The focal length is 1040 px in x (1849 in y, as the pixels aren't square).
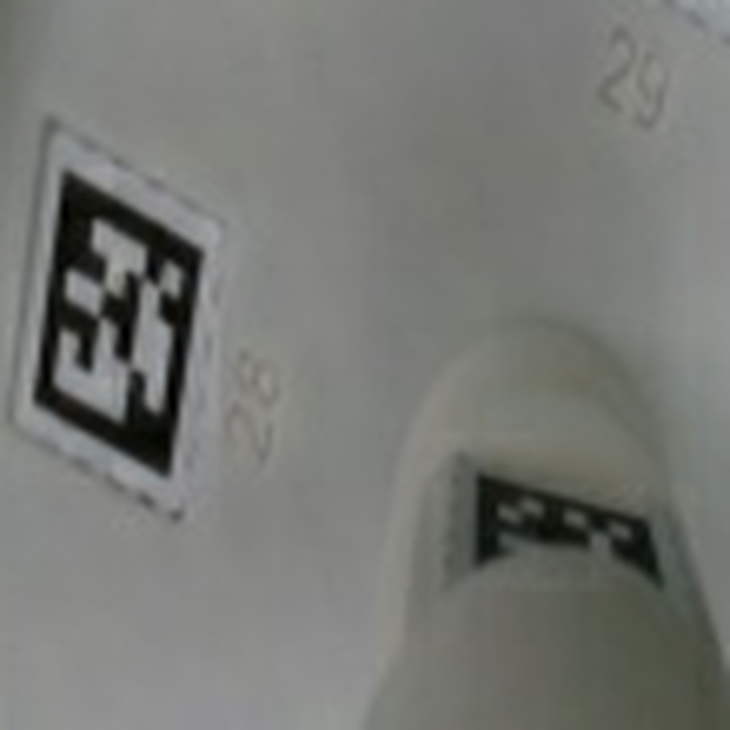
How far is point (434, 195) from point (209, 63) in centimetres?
3.3

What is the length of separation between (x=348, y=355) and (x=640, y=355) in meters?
0.04

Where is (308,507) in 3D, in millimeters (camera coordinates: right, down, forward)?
(-8, 12, 157)

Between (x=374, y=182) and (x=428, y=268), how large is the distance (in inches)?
0.40

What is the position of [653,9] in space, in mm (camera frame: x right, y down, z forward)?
(40, -28, 143)

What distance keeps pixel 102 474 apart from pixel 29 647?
0.02 m

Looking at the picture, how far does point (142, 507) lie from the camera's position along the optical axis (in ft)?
0.53

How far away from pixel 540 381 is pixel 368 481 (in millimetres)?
27

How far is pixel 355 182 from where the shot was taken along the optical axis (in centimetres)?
15.1

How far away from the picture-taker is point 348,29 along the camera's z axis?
0.487 ft

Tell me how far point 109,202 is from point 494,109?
0.180 feet

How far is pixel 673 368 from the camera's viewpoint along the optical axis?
149 mm

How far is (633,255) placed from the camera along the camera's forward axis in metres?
0.15

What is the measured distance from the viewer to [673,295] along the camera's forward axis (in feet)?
0.48

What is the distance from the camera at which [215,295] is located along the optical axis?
155 mm

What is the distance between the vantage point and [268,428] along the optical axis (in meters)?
0.16

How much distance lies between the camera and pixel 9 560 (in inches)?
6.43

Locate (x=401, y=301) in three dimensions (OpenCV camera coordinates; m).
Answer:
(0.005, -0.005, 0.152)
